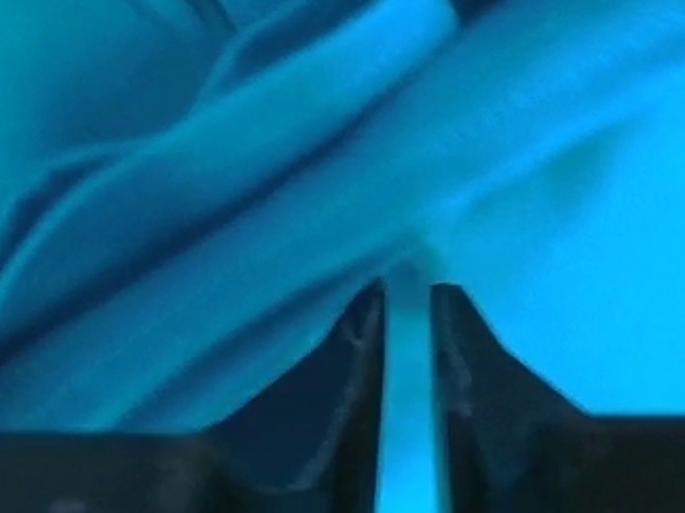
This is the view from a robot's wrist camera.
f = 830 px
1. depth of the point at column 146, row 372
Roughly 0.135 metres
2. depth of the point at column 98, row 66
Roughly 0.144 metres
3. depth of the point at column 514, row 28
Roughly 0.121 metres
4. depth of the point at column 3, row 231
Roughly 0.127 metres
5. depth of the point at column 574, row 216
Roughly 0.150 metres
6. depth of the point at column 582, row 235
Roughly 0.152 metres
